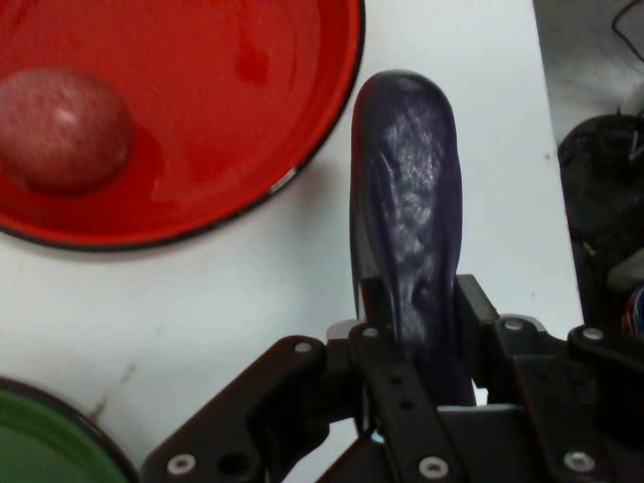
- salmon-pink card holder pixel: Salmon-pink card holder not found
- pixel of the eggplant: (408, 231)
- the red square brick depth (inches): No red square brick in this image
